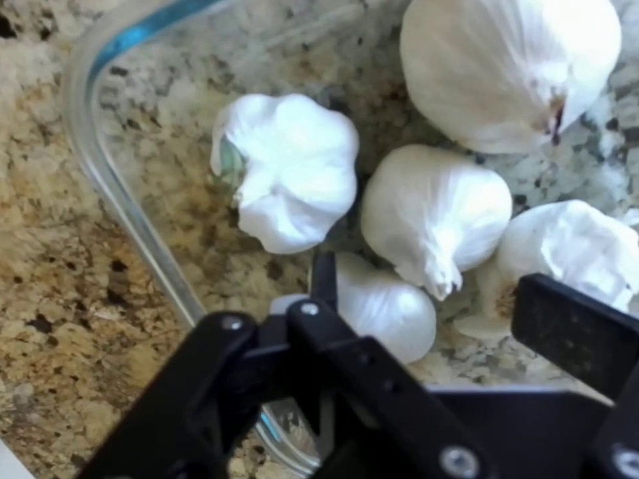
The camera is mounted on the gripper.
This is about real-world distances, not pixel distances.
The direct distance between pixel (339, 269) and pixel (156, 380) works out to 0.09 meters.
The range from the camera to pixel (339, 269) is 0.18 meters.
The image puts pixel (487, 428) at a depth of 0.08 meters.
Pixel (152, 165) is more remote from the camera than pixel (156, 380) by 0.10 meters.
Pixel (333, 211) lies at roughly 0.15 meters from the camera.
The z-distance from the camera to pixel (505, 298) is 0.18 meters.
